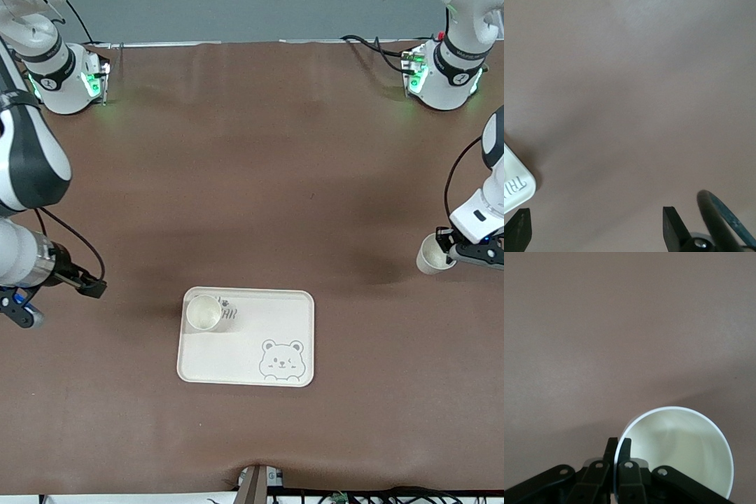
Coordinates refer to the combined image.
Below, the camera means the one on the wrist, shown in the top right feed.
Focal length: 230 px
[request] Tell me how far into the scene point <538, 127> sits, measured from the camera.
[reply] 34.9 centimeters
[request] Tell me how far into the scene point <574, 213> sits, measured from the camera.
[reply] 40.4 centimeters
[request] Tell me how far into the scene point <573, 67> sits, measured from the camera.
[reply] 32.7 centimeters
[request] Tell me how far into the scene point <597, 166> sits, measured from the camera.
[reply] 37.9 centimeters
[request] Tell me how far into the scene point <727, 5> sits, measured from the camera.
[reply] 32.5 centimeters
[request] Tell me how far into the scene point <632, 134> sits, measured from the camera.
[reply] 36.8 centimeters
